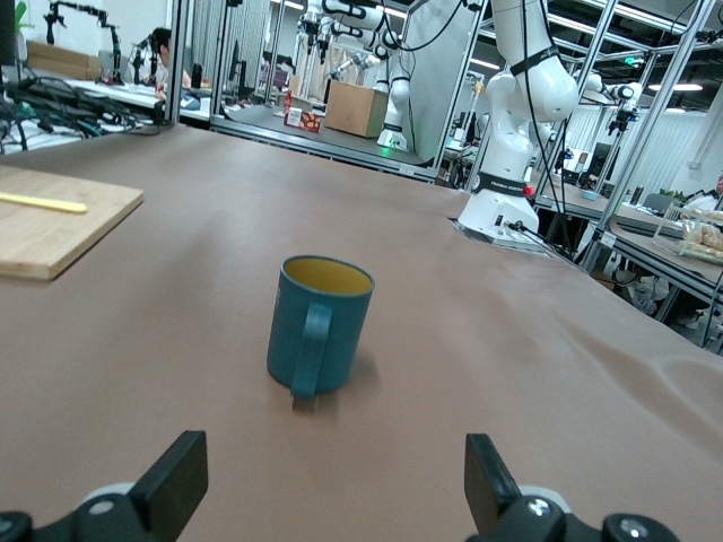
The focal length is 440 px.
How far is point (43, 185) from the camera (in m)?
0.626
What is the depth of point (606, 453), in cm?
38.6
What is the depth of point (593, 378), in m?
0.517
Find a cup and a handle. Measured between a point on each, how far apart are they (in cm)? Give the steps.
Cup: at (337, 313), depth ≈ 34.2 cm
Handle: at (314, 338), depth ≈ 33.0 cm
Gap across the image ≈ 2.4 cm
Depth gap = 34.2 - 33.0 = 1.2 cm
Distance = sqrt(gap across the image^2 + depth gap^2) = sqrt(2.4^2 + 1.2^2) = 2.7 cm
